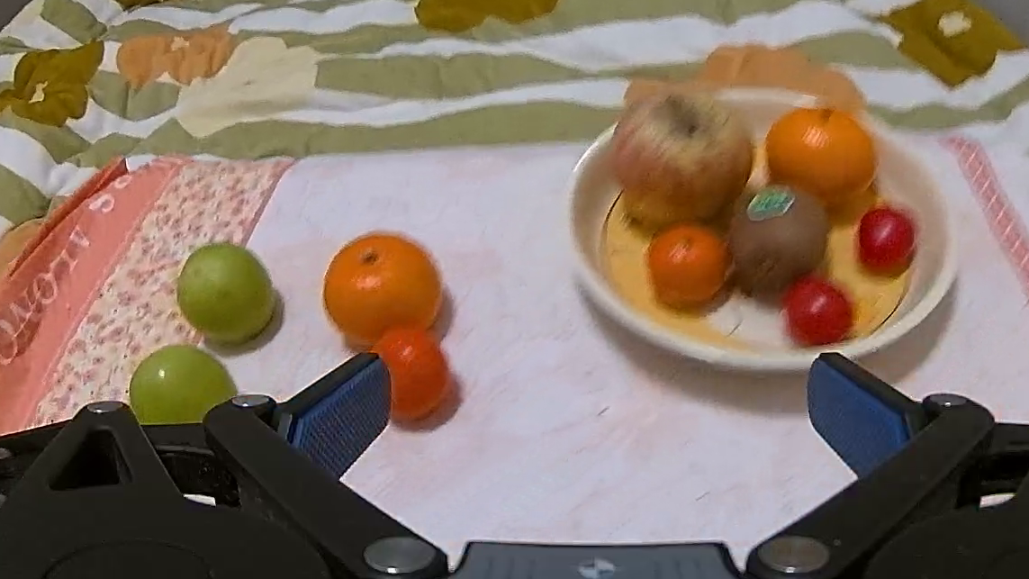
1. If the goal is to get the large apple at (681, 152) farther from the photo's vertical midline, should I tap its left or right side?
Left
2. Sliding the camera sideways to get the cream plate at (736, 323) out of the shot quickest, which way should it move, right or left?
Left
